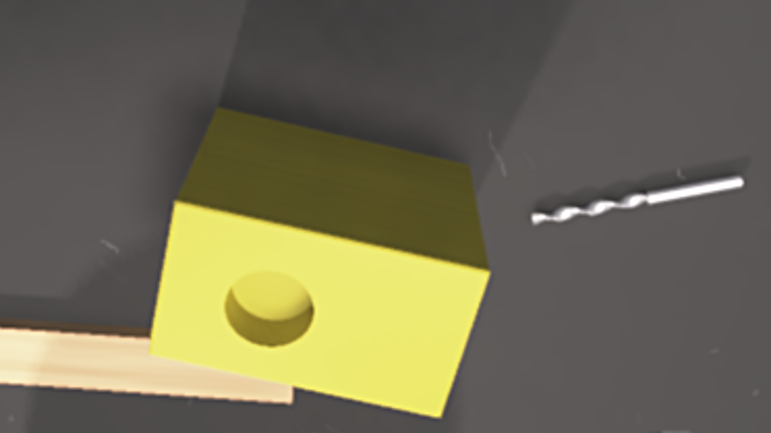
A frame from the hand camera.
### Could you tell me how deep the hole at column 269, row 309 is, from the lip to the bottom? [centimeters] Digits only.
1.0

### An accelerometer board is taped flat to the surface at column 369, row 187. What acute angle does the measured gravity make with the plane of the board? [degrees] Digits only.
0

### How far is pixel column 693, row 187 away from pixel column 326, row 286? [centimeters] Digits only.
9.8

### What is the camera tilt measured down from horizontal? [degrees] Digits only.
62

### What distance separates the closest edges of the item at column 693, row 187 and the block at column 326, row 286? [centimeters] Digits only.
1.8

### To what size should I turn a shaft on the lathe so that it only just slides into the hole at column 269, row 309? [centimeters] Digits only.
1.8

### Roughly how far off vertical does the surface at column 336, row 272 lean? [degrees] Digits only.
90

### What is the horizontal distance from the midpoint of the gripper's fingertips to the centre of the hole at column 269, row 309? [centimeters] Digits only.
2.8

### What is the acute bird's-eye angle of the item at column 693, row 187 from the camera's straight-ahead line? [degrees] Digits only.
77

